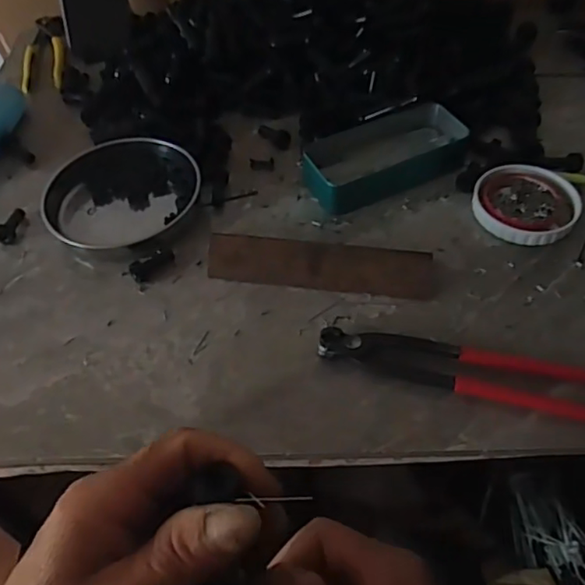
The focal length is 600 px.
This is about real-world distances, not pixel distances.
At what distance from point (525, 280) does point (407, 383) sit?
14.8 cm

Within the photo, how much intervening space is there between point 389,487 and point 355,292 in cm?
70.6

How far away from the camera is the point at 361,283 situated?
1.596 ft

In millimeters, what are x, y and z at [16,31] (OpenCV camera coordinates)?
(-376, -356, 808)

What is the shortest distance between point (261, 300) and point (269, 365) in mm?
65

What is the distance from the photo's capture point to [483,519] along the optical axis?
112.7 cm

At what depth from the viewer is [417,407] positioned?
42.0cm

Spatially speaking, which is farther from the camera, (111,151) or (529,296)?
(111,151)

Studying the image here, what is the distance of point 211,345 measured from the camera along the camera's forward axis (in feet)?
1.51

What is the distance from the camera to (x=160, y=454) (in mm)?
228

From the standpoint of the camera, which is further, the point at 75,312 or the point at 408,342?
the point at 75,312

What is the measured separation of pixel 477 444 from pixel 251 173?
33.1 cm

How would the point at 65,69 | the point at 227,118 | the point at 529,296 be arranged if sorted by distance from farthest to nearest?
the point at 65,69
the point at 227,118
the point at 529,296

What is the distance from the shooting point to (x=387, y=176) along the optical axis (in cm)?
54.5

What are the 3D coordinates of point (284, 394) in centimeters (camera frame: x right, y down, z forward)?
(-0.6, 7.4, 43.0)

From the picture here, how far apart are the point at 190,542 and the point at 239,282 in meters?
0.30

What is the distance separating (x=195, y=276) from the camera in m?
0.51

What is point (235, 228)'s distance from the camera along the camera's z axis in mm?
551

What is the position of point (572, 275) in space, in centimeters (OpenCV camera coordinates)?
(23.2, -1.4, 49.5)

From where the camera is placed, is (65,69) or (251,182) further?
(65,69)

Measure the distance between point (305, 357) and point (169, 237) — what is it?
0.575ft

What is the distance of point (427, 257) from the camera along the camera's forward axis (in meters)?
0.48

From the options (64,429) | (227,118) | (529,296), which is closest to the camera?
(64,429)
